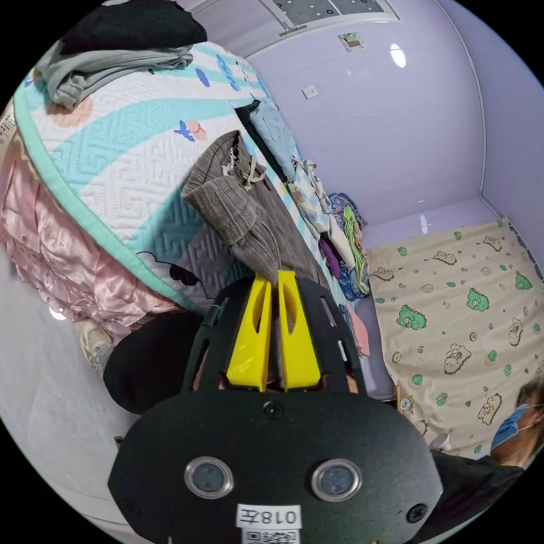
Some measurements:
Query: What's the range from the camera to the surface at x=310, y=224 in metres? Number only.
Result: 1.07
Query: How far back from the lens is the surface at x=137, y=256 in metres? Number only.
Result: 0.21
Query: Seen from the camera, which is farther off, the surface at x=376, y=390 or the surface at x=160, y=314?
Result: surface at x=376, y=390
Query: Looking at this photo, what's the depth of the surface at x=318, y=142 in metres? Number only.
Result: 1.61
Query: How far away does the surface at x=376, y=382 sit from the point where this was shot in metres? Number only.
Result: 1.30
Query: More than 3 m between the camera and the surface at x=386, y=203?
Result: No
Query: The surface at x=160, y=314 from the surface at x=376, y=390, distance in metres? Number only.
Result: 1.80
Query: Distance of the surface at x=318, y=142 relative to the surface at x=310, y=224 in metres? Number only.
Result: 1.26
